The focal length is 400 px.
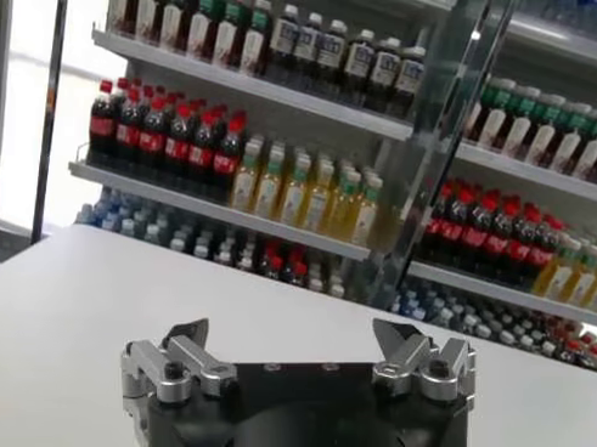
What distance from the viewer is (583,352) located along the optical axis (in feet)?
4.319

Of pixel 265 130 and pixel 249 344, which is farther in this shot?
pixel 265 130

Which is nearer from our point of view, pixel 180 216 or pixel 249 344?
pixel 249 344

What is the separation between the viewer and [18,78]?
5.273ft

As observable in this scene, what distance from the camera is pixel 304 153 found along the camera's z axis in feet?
3.966

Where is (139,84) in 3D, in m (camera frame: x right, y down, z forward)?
(-0.513, -0.446, 1.255)

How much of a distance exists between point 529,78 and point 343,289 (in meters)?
0.917

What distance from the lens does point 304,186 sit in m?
1.144

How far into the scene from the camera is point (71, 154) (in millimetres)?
1597

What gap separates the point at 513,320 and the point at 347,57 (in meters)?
1.045

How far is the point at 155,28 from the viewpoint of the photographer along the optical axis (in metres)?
1.040

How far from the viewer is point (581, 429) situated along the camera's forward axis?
0.524m

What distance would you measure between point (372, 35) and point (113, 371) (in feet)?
3.397

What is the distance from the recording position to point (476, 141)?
1175 millimetres

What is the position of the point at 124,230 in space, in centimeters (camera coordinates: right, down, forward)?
(-50.4, 1.9, 112.3)

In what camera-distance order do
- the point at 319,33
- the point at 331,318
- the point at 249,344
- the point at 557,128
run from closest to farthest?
the point at 249,344 < the point at 331,318 < the point at 319,33 < the point at 557,128

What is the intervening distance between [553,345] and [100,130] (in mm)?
1524

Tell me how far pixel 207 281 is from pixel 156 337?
0.503 ft

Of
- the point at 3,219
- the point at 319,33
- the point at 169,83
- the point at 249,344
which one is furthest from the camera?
the point at 3,219

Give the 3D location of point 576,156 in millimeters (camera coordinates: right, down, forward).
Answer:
(790, -191, 1198)

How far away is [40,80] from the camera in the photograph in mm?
1614

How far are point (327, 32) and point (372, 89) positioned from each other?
192mm
